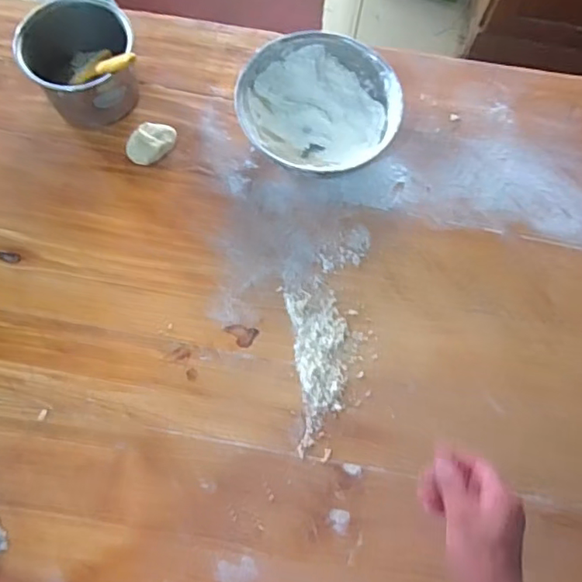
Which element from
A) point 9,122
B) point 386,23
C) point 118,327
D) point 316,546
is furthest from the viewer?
point 386,23

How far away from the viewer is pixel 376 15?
6.335ft

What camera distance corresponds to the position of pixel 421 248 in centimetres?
70.3

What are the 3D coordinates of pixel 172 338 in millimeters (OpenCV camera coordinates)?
(-138, 56, 654)

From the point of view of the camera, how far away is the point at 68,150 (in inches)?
28.76

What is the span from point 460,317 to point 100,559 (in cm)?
48.0

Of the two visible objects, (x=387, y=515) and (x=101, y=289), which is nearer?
(x=387, y=515)

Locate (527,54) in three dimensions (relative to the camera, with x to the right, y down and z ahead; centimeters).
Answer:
(70.6, -70.6, 168.0)

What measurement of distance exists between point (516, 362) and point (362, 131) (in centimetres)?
35.0

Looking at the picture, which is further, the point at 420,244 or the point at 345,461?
the point at 420,244

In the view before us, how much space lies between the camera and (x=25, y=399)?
630 mm

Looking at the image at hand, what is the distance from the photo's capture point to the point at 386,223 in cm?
71.3

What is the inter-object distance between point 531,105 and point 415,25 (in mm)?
1343

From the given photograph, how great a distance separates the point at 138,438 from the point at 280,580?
21.1 centimetres

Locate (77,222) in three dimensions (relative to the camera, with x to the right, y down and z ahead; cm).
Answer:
(-26.5, -8.5, 69.7)

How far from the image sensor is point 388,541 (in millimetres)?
597

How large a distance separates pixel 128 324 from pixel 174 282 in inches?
2.86

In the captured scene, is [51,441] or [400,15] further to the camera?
[400,15]

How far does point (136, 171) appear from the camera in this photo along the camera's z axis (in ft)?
2.386

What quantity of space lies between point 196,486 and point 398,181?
0.447 meters

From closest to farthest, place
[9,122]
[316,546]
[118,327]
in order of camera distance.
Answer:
1. [316,546]
2. [118,327]
3. [9,122]

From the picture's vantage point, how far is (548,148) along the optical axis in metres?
0.761

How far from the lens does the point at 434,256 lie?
700mm
